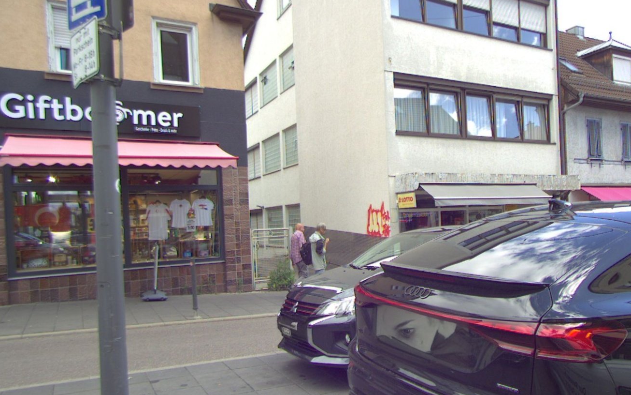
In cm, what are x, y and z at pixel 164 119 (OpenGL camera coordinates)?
(-343, 171, -1136)

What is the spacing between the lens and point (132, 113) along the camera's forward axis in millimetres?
11106

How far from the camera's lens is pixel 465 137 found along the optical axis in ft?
51.3

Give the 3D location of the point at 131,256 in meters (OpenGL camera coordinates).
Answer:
(-4.19, -1.32, -11.29)

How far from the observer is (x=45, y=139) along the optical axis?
10.1m

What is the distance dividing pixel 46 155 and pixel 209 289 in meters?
4.63

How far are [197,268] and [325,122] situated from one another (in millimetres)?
8136

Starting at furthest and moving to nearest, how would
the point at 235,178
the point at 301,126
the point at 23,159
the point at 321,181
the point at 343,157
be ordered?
the point at 301,126
the point at 321,181
the point at 343,157
the point at 235,178
the point at 23,159

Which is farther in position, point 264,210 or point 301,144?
point 264,210

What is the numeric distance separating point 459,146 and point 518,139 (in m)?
2.92

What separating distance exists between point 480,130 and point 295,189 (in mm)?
8580

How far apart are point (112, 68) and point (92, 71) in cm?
11

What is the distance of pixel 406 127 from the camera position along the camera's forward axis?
595 inches

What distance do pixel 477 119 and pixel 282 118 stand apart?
9.58 metres

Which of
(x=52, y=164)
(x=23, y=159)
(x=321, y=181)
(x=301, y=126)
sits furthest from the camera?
(x=301, y=126)

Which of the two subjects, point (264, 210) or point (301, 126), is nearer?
point (301, 126)

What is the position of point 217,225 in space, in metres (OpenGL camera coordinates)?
(-2.37, -0.67, -11.90)

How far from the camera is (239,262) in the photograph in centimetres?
1212

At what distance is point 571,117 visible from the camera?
59.4ft

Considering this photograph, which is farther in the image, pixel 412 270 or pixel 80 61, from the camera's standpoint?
pixel 80 61

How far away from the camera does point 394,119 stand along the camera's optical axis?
49.3ft

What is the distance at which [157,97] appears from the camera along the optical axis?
11.5m

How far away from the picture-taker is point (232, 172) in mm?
12104
